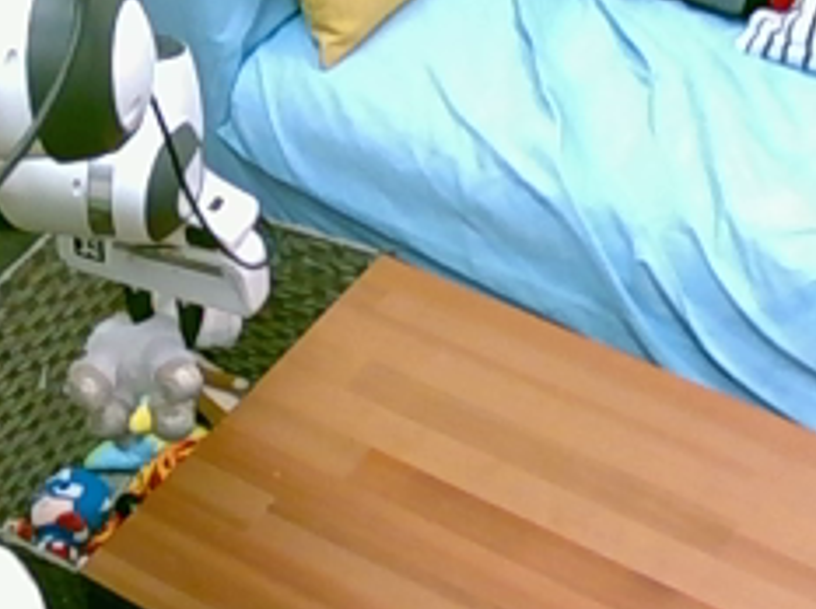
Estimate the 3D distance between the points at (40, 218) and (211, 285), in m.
0.215
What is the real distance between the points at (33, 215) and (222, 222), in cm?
17.5
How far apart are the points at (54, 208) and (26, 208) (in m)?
0.021
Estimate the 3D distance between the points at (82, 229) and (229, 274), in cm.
18.3
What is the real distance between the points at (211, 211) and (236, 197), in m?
0.030
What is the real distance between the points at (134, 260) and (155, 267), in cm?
2.1
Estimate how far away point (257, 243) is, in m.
1.241
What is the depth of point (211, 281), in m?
1.264
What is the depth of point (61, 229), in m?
1.094
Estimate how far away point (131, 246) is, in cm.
126.6
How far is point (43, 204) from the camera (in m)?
1.071
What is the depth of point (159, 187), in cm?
106.7
